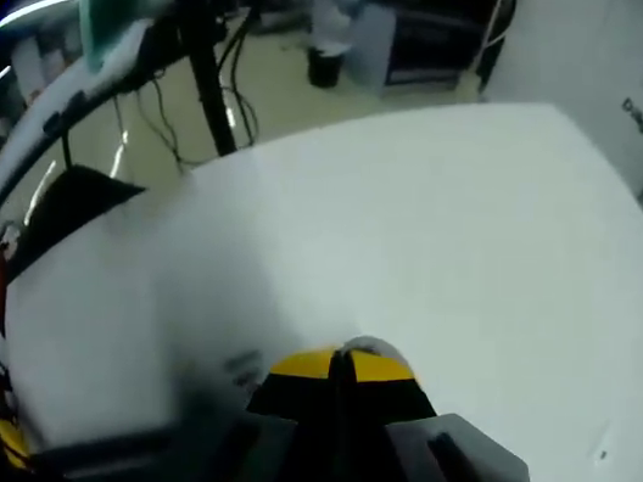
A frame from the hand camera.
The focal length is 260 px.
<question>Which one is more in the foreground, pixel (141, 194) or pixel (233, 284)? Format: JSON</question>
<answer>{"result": "pixel (233, 284)"}</answer>
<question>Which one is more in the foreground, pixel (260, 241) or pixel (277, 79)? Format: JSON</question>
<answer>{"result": "pixel (260, 241)"}</answer>
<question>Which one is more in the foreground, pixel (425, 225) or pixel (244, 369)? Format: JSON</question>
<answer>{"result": "pixel (244, 369)"}</answer>
